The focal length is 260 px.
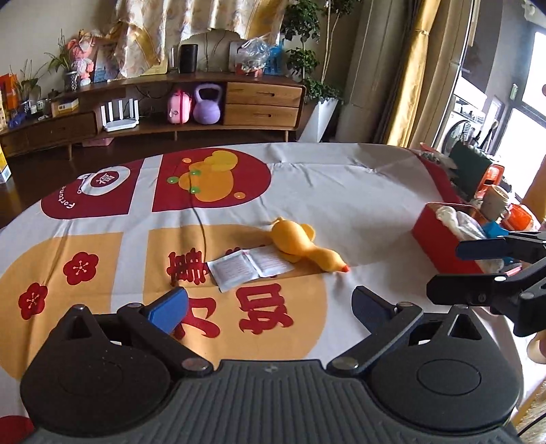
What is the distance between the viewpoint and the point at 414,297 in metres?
0.292

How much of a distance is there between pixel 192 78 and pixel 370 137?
1.301m

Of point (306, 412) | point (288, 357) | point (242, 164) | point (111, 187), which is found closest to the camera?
point (306, 412)

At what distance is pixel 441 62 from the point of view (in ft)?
3.769

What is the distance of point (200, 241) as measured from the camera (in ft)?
1.047

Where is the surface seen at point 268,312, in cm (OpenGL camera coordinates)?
(-0.3, -8.9, -25.7)

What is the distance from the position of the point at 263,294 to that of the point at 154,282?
4.87 inches

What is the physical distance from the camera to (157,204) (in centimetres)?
36.3

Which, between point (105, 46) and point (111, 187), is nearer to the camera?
point (111, 187)

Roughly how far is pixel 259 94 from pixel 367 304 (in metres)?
1.559

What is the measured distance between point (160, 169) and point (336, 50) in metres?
1.668

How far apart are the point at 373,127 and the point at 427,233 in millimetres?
1576

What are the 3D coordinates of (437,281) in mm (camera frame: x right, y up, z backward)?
(105, -34, -133)

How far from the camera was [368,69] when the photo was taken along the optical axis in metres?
1.415

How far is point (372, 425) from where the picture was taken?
3.6 cm

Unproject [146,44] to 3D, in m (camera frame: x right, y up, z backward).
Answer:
(-0.771, 1.132, -1.150)

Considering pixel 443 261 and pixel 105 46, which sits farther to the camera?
pixel 105 46

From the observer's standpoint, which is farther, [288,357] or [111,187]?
[111,187]

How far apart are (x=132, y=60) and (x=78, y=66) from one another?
0.392m

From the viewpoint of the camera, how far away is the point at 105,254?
27.5 cm

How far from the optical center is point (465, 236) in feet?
0.958

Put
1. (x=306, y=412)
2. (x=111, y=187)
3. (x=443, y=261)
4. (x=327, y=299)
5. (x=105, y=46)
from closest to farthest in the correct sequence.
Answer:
(x=306, y=412) → (x=327, y=299) → (x=443, y=261) → (x=111, y=187) → (x=105, y=46)

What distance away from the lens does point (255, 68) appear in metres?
1.392
